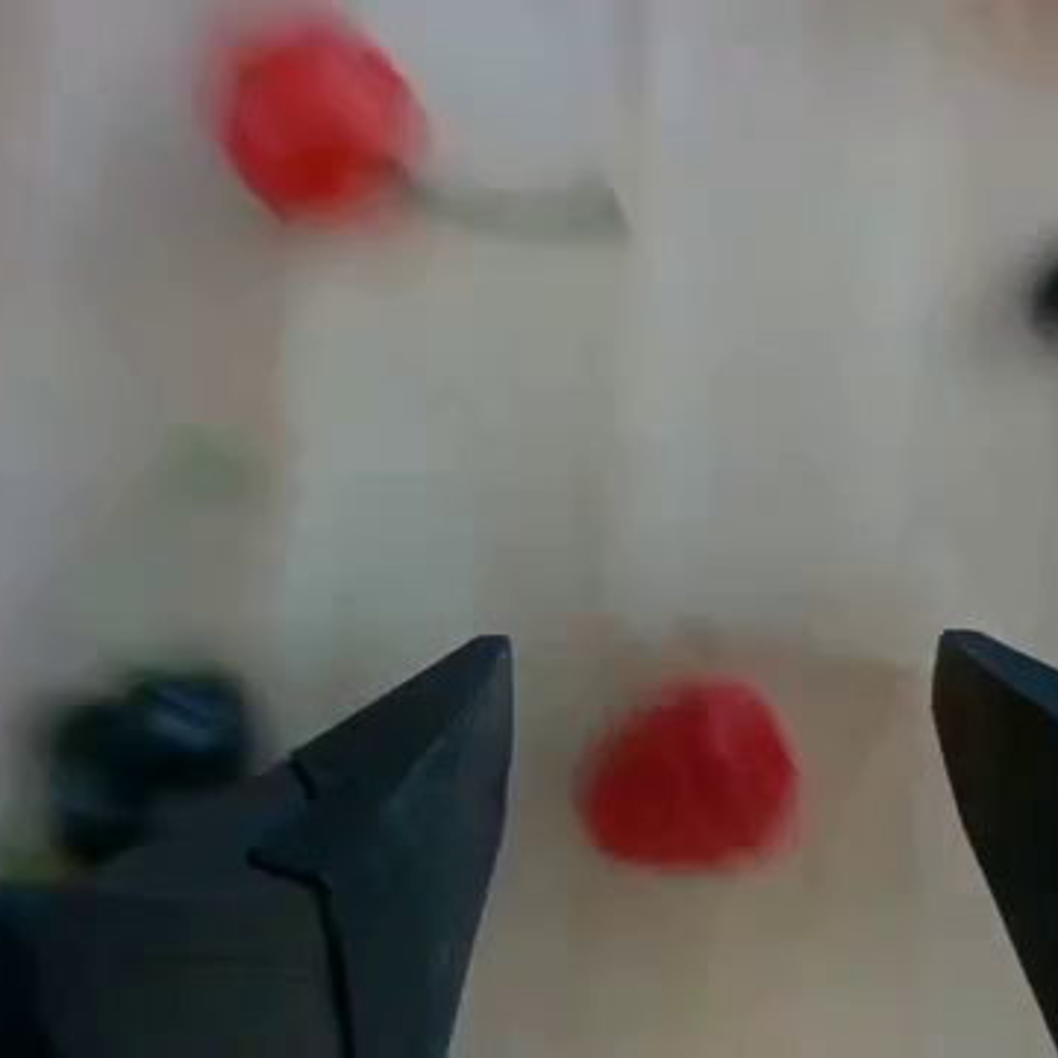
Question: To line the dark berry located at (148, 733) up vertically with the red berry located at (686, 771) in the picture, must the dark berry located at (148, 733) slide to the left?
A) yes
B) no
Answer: B

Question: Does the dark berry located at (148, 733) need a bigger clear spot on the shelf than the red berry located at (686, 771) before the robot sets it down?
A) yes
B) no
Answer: B

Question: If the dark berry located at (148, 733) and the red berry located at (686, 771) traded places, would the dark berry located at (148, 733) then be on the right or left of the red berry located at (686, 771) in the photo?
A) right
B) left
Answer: A

